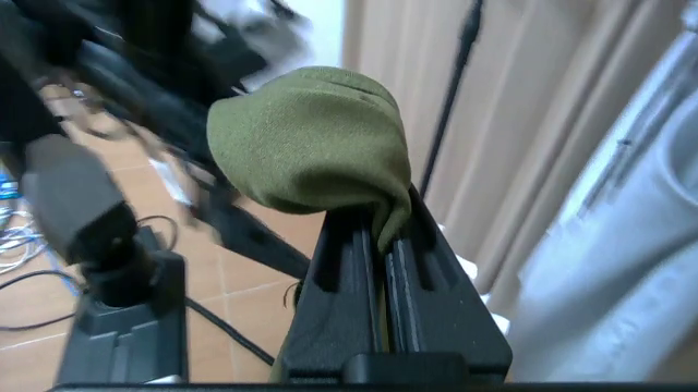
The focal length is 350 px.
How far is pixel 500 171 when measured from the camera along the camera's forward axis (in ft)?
2.884

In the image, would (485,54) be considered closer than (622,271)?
No

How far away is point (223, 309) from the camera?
1048mm

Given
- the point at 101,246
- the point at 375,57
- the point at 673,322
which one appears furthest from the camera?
the point at 375,57

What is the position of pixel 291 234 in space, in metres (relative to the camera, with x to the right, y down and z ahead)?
(-0.210, 0.139, 1.337)

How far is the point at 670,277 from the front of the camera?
25.3 centimetres

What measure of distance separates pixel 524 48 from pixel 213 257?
1079 millimetres

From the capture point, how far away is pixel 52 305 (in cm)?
104.6

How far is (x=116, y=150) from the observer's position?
1644 mm

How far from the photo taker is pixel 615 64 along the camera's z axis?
0.600 m

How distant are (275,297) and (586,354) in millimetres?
899

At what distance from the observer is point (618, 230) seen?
27.2cm

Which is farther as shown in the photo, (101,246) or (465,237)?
(465,237)

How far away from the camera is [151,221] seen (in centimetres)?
130.5

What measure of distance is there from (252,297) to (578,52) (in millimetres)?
1028

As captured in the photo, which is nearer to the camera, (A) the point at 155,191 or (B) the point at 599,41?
(B) the point at 599,41

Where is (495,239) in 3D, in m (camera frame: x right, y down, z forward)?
(0.412, 0.114, 0.977)

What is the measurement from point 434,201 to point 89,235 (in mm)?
1026

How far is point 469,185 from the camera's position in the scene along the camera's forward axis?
3.233 ft

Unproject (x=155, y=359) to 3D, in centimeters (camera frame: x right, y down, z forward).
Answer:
(-24.3, 20.5, 44.1)

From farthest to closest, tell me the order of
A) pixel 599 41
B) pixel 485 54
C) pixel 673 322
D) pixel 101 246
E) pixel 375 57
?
pixel 375 57
pixel 485 54
pixel 599 41
pixel 101 246
pixel 673 322

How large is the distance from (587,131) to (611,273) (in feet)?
1.627

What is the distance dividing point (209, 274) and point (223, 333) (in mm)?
226
